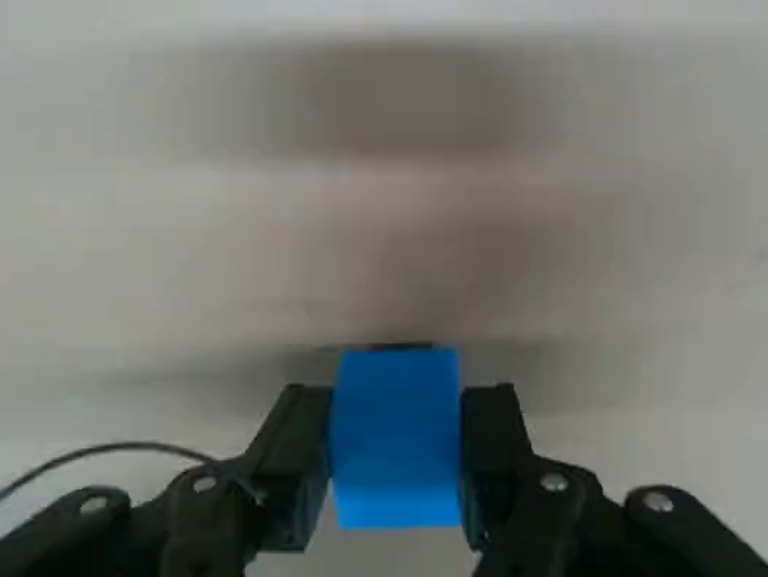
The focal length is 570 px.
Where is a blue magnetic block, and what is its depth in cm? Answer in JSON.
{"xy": [408, 474], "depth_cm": 12.9}
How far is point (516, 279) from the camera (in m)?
0.171
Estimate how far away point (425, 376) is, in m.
0.147
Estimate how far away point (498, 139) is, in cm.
15.5
